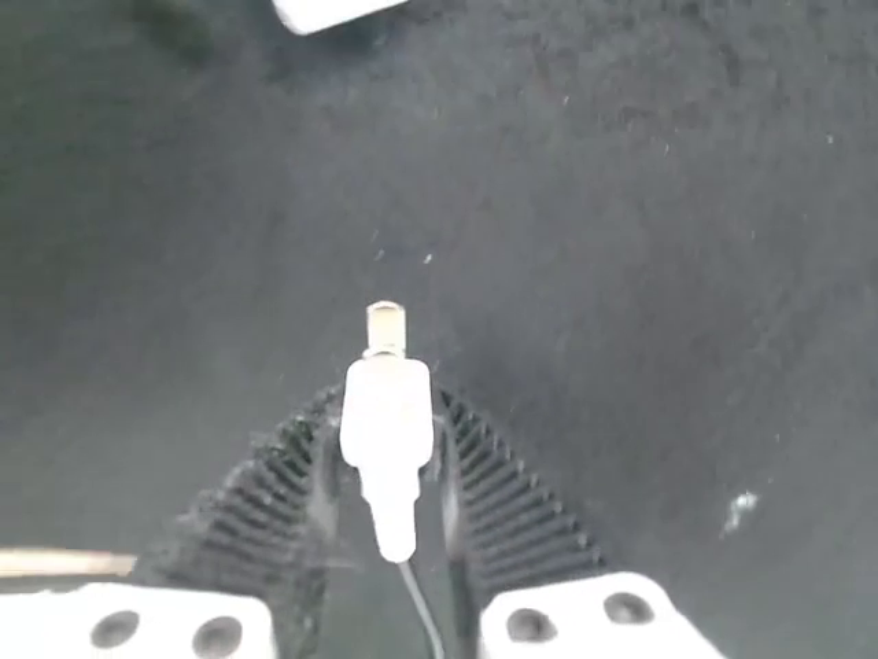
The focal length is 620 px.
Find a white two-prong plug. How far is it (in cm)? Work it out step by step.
Pixel: (387, 419)
Edges: (339, 435), (432, 435)
Apparent size = 432 - 339 = 93 px
Actual size ~ 1.7 cm
Depth = focal length * actual size / apparent size = 620 * 1.7 / 93 = 11.3 cm
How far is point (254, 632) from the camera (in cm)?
7.1
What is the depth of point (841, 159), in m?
0.168
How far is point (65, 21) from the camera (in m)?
0.132
